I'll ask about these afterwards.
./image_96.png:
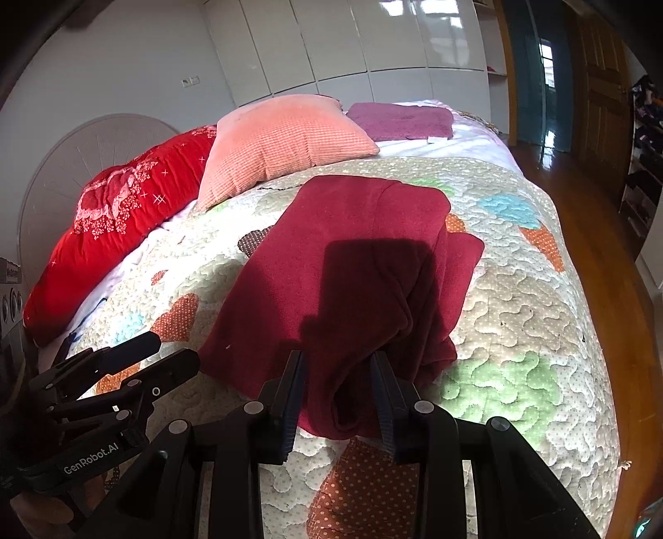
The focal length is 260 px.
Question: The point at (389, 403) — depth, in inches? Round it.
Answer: 3

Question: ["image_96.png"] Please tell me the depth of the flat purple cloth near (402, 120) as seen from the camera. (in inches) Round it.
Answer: 23

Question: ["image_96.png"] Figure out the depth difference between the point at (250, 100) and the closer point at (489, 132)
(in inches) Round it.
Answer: 46

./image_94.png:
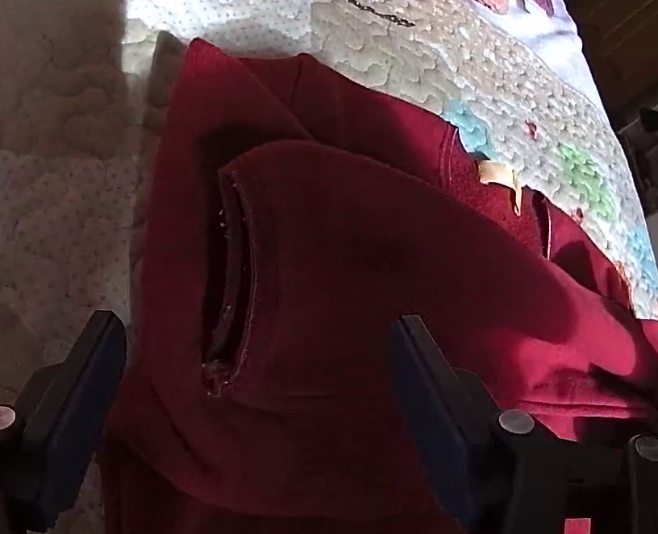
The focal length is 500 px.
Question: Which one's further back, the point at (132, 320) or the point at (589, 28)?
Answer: point at (589, 28)

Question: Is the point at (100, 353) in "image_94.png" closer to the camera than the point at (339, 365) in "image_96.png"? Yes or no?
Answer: yes

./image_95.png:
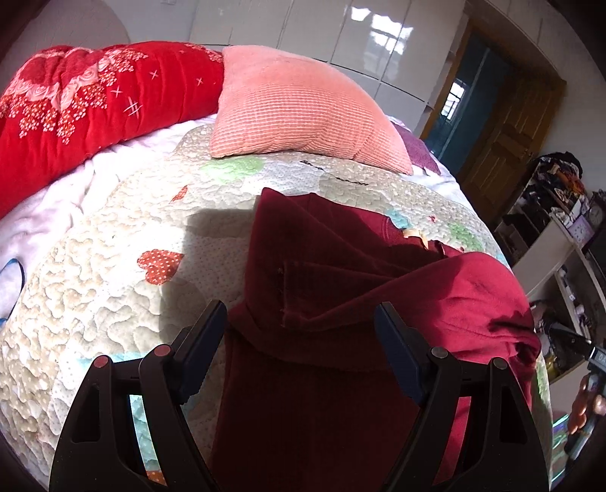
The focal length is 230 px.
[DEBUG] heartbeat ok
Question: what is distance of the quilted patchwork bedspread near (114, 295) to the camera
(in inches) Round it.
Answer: 6

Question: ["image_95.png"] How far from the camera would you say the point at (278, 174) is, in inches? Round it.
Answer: 13

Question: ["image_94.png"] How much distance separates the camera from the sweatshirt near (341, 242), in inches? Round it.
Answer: 6

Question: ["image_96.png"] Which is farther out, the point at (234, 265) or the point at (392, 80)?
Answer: point at (392, 80)

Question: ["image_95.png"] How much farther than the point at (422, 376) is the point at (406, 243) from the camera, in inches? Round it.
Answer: 9

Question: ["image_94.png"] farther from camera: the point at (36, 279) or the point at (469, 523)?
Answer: point at (36, 279)

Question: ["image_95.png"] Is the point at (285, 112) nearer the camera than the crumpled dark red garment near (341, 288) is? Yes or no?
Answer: no

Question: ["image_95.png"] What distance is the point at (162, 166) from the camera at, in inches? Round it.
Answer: 11

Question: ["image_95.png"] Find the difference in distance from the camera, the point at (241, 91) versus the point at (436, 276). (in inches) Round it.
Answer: 5

